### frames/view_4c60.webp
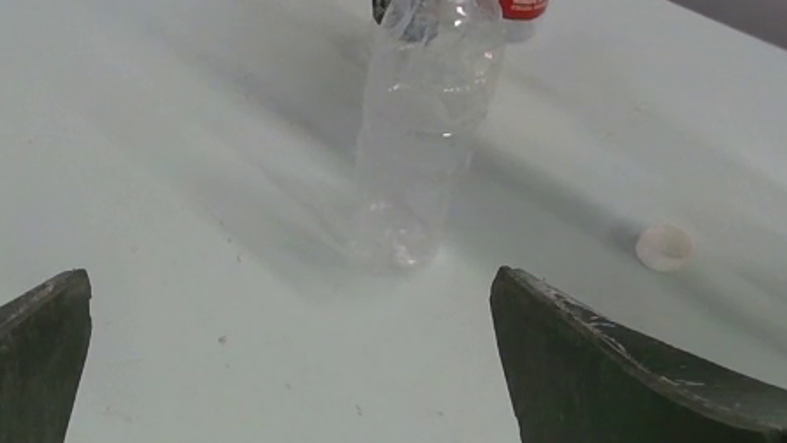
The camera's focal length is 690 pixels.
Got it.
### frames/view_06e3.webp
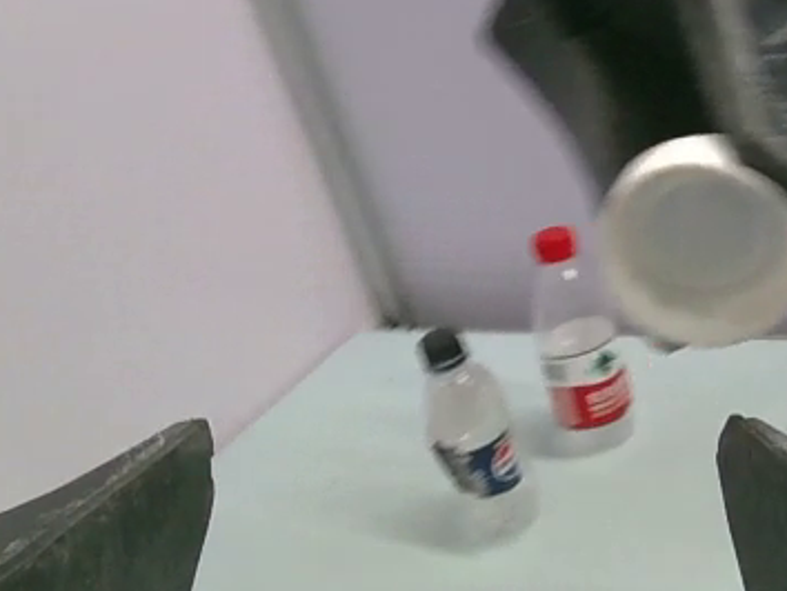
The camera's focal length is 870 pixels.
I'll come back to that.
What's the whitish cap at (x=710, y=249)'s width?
3.4cm
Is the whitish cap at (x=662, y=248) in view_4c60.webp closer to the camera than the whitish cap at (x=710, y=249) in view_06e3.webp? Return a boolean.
False
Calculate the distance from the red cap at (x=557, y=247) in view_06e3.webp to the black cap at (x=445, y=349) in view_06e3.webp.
11.8cm
